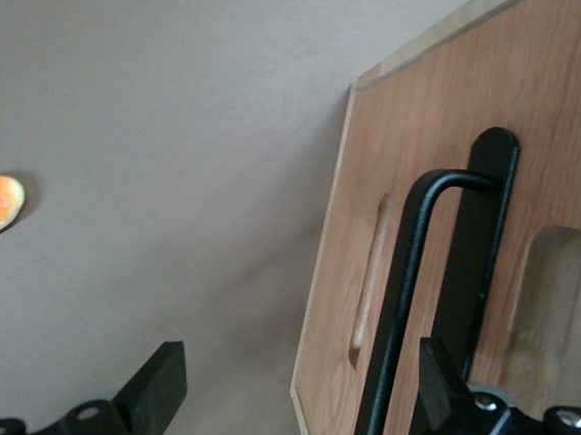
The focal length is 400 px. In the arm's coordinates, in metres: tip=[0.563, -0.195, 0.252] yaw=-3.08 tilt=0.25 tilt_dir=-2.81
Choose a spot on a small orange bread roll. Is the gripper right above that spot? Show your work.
Small orange bread roll: pixel (10, 189)
Going straight down, the gripper lands at: (257, 230)
Gap right in the image ≈ -0.202 m
Gap up in the image ≈ 0.048 m
Image right, in the arm's axes = (cos(yaw), sin(yaw)) = (cos(-3.08), sin(-3.08)) = (-0.998, -0.062)
Image up, in the arm's axes = (-sin(yaw), cos(yaw)) = (0.062, -0.998)
Move = gap right × image right + gap up × image up = -0.202 × (-0.998, -0.062) + 0.048 × (0.062, -0.998) = (0.205, -0.035) m
New position = tip + move = (0.563, -0.195) + (0.205, -0.035) = (0.768, -0.230) m
Length of the move = √(0.205² + (-0.035)²) = 0.208 m
Lined up (within 0.02 m)? 0.208 ≥ 0.02, so no
